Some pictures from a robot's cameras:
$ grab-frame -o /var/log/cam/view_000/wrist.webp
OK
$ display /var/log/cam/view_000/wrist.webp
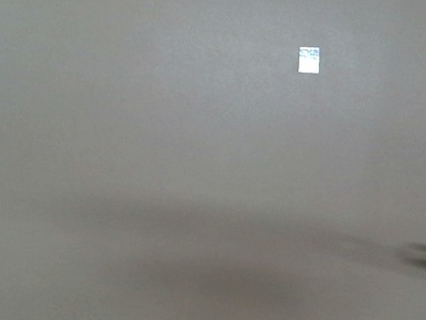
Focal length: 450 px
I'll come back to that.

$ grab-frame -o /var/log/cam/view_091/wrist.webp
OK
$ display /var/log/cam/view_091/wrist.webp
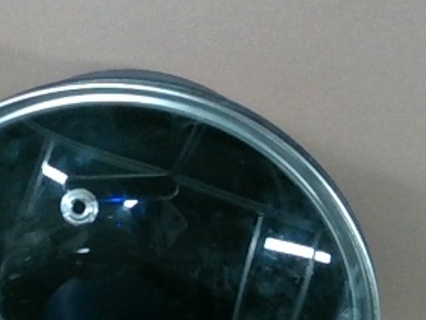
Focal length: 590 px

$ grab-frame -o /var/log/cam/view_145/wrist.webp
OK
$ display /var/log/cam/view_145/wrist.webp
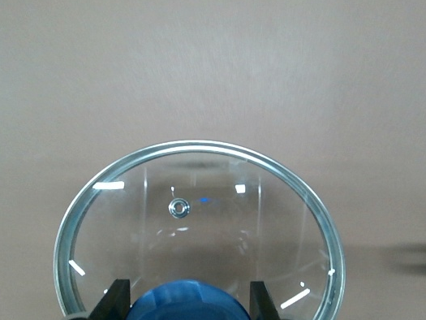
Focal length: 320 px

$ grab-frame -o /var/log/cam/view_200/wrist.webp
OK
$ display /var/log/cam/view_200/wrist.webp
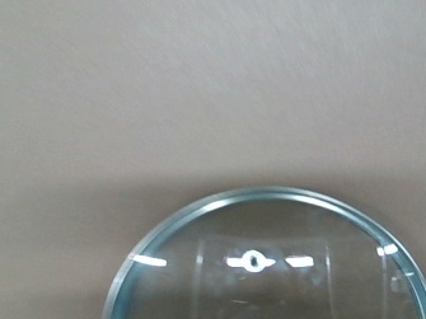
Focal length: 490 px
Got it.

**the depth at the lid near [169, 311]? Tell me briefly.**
Approximately 253 millimetres.

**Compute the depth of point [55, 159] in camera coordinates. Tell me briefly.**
It's about 251 millimetres away.

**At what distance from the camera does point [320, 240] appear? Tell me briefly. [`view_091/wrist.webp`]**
Roughly 193 millimetres from the viewpoint.

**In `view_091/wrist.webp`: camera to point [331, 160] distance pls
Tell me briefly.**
It's about 269 millimetres away.

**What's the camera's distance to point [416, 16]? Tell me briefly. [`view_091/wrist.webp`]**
It's 257 millimetres away.

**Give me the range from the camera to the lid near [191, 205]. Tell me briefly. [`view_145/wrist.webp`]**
Approximately 242 millimetres.

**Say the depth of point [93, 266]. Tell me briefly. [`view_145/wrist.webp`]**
Around 248 millimetres.

